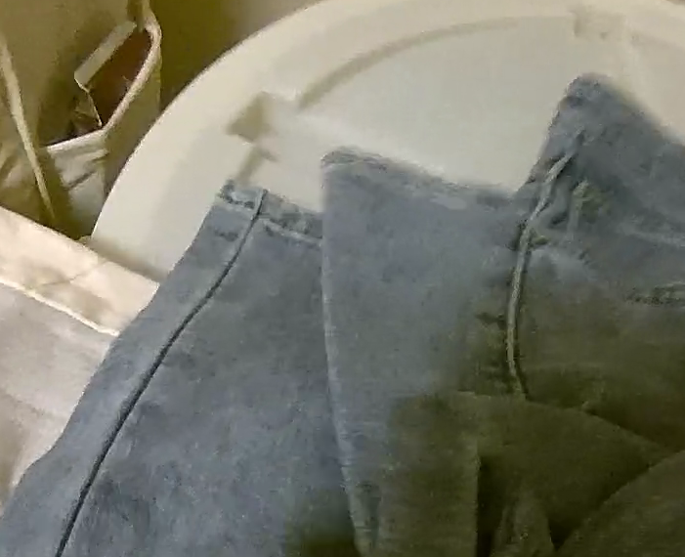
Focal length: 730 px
Prompt: how far away is pixel <547, 277> from the camera in this shot
Tell me briefly.
Response: 25.6 centimetres from the camera.

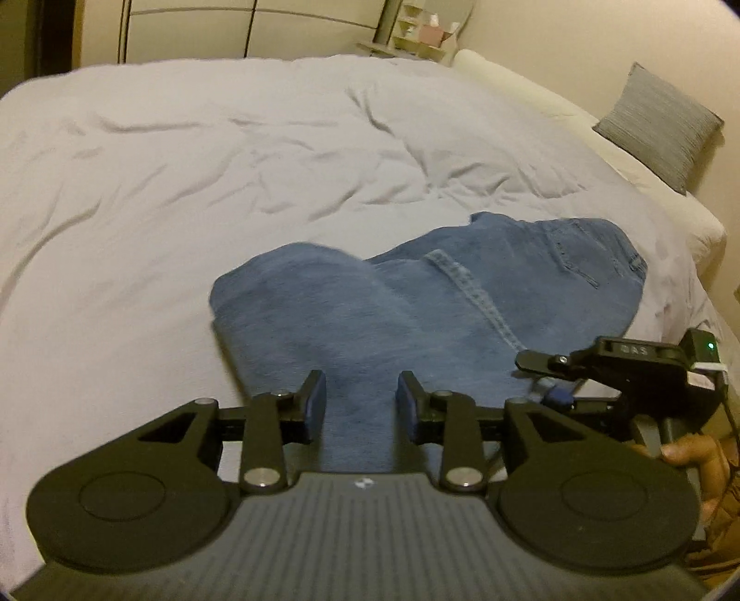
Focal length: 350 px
Prompt: how far away is the small shelf @ <416, 33> from the camera in this shot
Tell me briefly.
Response: 144.6 centimetres from the camera.

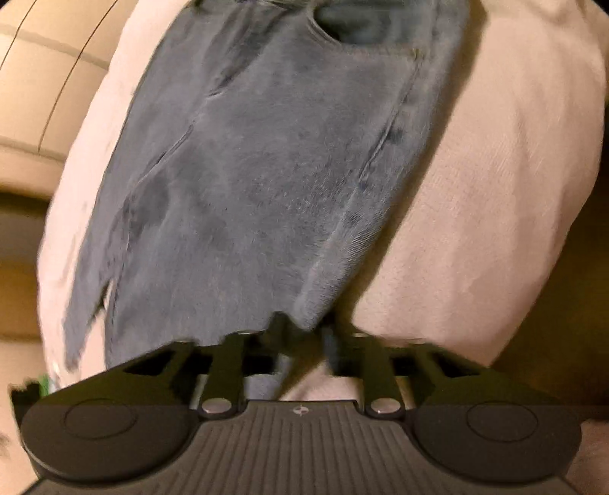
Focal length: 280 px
Prompt: how far away is pixel <230, 343> from the camera in this shot
Tell me briefly.
Response: 9.3 centimetres from the camera.

